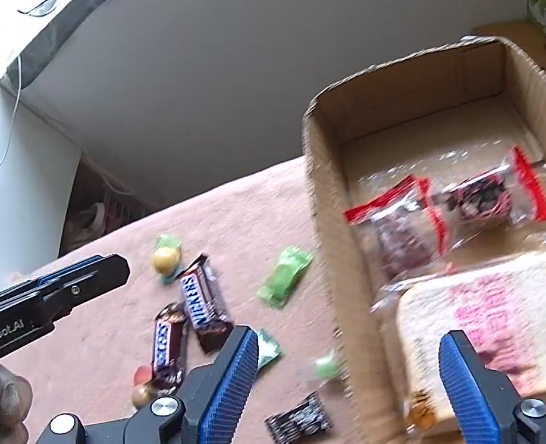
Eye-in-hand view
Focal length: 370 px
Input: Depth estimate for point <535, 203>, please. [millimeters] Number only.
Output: 194
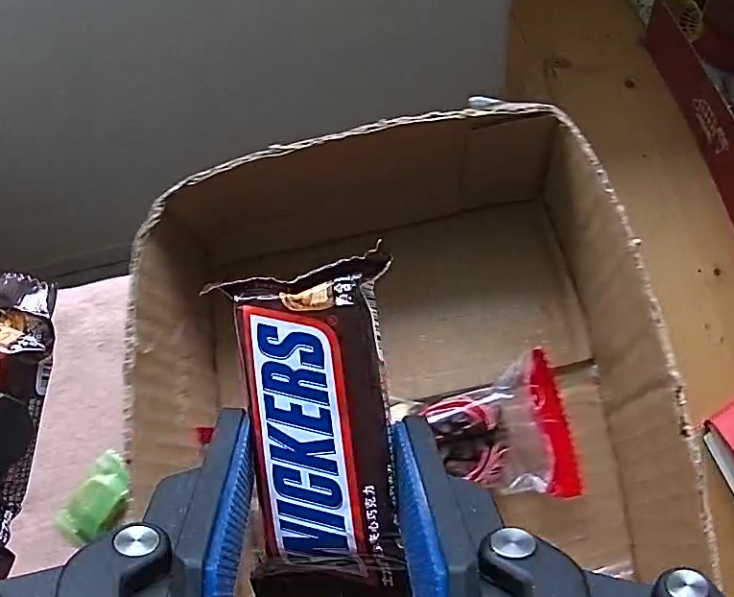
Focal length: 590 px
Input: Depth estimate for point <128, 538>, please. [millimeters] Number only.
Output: 76
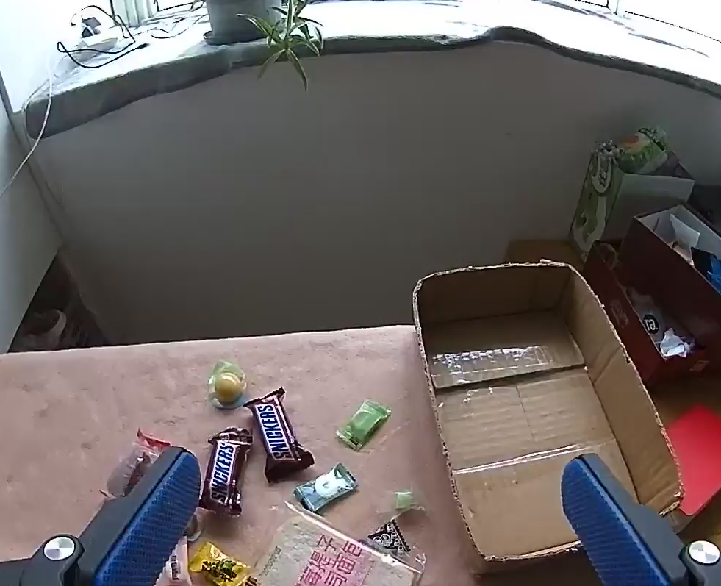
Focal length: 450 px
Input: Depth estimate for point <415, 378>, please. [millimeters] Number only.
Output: 416
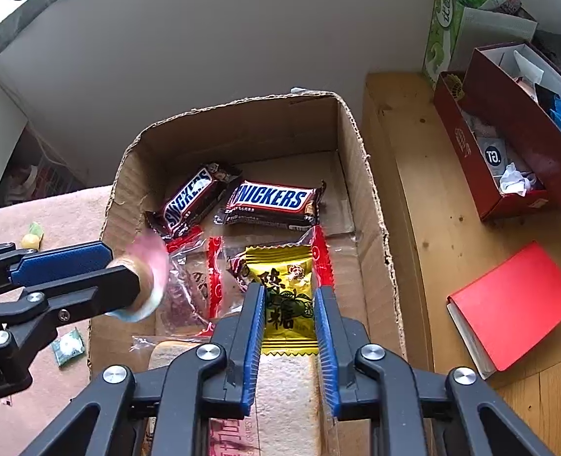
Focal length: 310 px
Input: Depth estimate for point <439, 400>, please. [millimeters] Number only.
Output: 63
